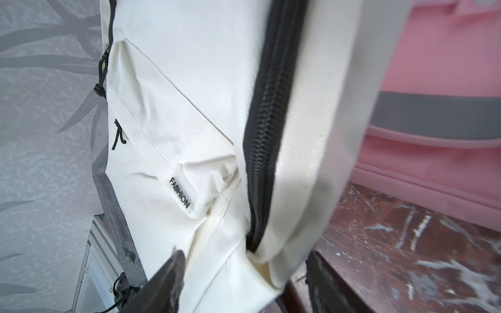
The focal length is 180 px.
the cream backpack seen at (189, 81) distance from fingertips	12.0 centimeters
lateral and vertical TCP move to the pink backpack seen at (447, 54)	Right: 14.8 centimeters, up: 9.3 centimeters
lateral correction for the small label seen at (182, 196)	Left: 5.5 centimeters
the pink backpack seen at (447, 54) offset from the fingertips along pointing direction	8.6 centimeters
